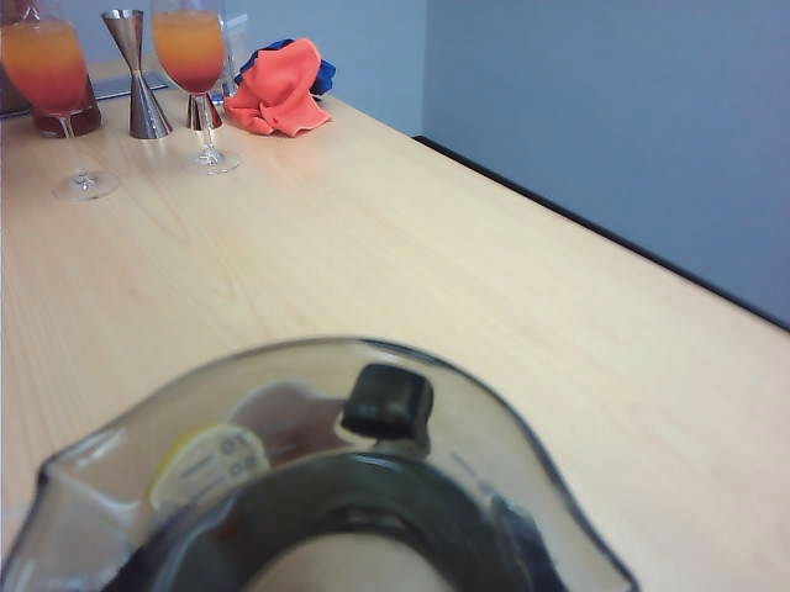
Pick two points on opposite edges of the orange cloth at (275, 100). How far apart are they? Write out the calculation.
Physical size ≈ 12.5 cm
Endpoints: (268, 48), (281, 134)
Size in the image = √((281 - 268)² + (134 - 48)²) = 87 px
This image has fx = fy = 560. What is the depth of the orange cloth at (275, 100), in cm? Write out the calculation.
Distance from the camera = focal length · physical size / size in the image = 560 · 12.5 / 87 = 80.5 cm
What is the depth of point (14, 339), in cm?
48.2
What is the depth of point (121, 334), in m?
0.490
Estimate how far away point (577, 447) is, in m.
0.408
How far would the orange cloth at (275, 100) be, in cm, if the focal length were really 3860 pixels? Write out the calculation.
Distance from the camera = focal length · physical size / size in the image = 3860 · 12.5 / 87 = 554.6 cm
